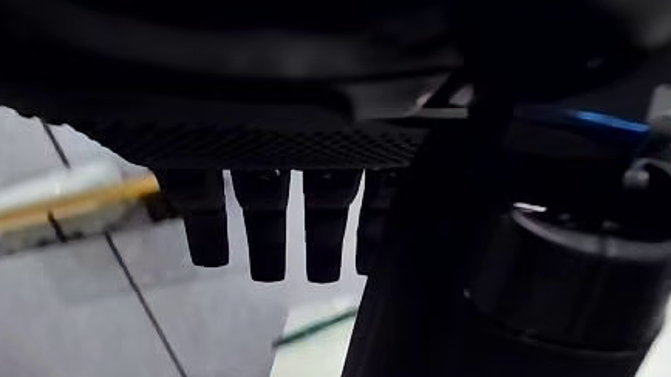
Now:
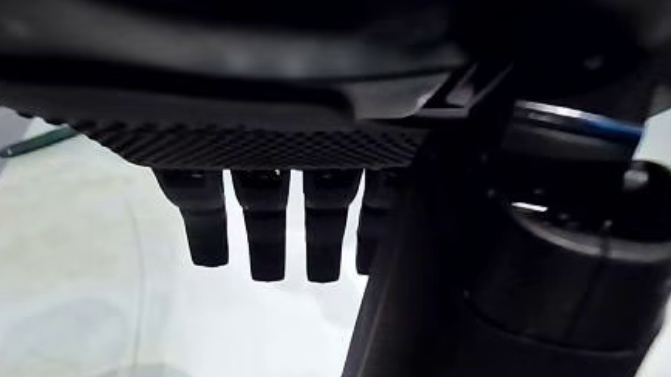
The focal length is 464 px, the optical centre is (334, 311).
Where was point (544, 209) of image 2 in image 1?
on the gripper
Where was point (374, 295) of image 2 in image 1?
on the gripper
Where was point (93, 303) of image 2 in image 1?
out of view
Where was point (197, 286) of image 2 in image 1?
out of view
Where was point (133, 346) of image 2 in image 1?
out of view
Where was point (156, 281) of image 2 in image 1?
out of view
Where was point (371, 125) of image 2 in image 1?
on the gripper
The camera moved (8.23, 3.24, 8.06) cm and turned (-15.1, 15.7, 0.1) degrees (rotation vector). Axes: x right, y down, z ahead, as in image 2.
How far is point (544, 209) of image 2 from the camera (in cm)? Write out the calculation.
In image 1: it moves with the camera, so can't triangulate
Estimated depth ≈ 5.6 cm
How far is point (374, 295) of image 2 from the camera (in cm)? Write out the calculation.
In image 1: it moves with the camera, so can't triangulate
Estimated depth ≈ 7.3 cm
